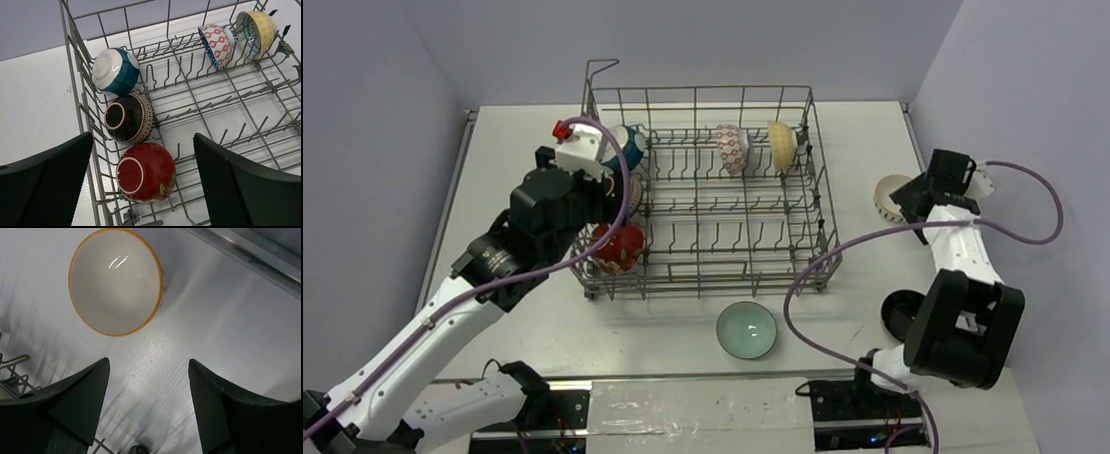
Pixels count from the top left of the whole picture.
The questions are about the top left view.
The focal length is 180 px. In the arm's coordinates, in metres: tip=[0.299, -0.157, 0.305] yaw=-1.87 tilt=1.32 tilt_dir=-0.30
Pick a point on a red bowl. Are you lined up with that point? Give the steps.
Red bowl: pixel (146, 172)
Where the gripper would land if lowered vertically: (149, 169)
Offset right in the image ≈ -0.005 m
Offset up in the image ≈ -0.005 m
Image right, in the arm's axes = (cos(yaw), sin(yaw)) = (cos(-1.87), sin(-1.87)) = (-0.295, -0.956)
Image up, in the arm's axes = (-sin(yaw), cos(yaw)) = (0.956, -0.295)
Move = offset right × image right + offset up × image up = -0.005 × (-0.295, -0.956) + (-0.005) × (0.956, -0.295) = (-0.003, 0.006) m
Target = tip + move = (0.299, -0.157) + (-0.003, 0.006) = (0.296, -0.151) m
Length of the move = √((-0.003)² + 0.006²) = 0.007 m
Lined up (within 0.02 m)? 0.007 < 0.02, so yes
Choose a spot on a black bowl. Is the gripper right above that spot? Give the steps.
Black bowl: pixel (129, 118)
Where the gripper would land if lowered vertically: (149, 169)
Offset right in the image ≈ -0.039 m
Offset up in the image ≈ 0.095 m
Image right, in the arm's axes = (cos(yaw), sin(yaw)) = (cos(-1.87), sin(-1.87)) = (-0.295, -0.956)
Image up, in the arm's axes = (-sin(yaw), cos(yaw)) = (0.956, -0.295)
Move = offset right × image right + offset up × image up = -0.039 × (-0.295, -0.956) + 0.095 × (0.956, -0.295) = (0.102, 0.009) m
Target = tip + move = (0.299, -0.157) + (0.102, 0.009) = (0.401, -0.148) m
Length of the move = √(0.102² + 0.009²) = 0.102 m
Lined up (within 0.02 m)? 0.102 ≥ 0.02, so no
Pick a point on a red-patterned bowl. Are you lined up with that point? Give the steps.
Red-patterned bowl: pixel (215, 43)
Where the gripper would land if lowered vertically: (149, 169)
Offset right in the image ≈ 0.143 m
Offset up in the image ≈ 0.265 m
Image right, in the arm's axes = (cos(yaw), sin(yaw)) = (cos(-1.87), sin(-1.87)) = (-0.295, -0.956)
Image up, in the arm's axes = (-sin(yaw), cos(yaw)) = (0.956, -0.295)
Move = offset right × image right + offset up × image up = 0.143 × (-0.295, -0.956) + 0.265 × (0.956, -0.295) = (0.211, -0.215) m
Target = tip + move = (0.299, -0.157) + (0.211, -0.215) = (0.510, -0.372) m
Length of the move = √(0.211² + (-0.215)²) = 0.301 m
Lined up (within 0.02 m)? 0.301 ≥ 0.02, so no
